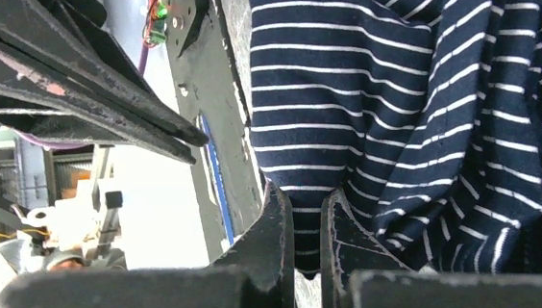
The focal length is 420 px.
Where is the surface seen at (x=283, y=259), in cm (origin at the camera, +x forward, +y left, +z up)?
(8.2, -0.3, -2.1)

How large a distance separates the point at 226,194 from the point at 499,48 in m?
0.23

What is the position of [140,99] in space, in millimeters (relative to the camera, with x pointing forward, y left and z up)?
(129, 39, 16)

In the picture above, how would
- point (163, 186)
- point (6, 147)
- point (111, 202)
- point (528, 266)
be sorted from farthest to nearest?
point (6, 147) → point (111, 202) → point (163, 186) → point (528, 266)

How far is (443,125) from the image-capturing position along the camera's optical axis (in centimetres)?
10.5

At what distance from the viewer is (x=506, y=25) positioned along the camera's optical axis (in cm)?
9.6

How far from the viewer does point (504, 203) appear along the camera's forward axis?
0.10 meters

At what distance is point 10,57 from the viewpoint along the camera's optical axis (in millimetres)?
121

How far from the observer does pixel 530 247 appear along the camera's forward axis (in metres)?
0.10

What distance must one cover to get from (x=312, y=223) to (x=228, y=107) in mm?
187

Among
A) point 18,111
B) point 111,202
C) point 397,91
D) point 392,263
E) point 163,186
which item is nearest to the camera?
point 392,263

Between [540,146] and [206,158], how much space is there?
25.4 cm

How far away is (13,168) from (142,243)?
3218mm

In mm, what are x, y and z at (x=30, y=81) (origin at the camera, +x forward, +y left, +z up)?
(122, 66, 20)

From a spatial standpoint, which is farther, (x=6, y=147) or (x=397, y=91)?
(x=6, y=147)

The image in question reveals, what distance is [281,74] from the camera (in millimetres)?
125

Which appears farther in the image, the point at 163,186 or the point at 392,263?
the point at 163,186

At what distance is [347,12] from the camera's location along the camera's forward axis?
0.12 m

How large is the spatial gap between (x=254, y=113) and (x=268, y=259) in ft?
0.19

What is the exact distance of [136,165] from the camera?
1.902 feet

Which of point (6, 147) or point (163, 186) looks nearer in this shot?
point (163, 186)

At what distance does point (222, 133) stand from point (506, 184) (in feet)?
0.73

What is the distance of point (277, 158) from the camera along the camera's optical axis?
127 mm
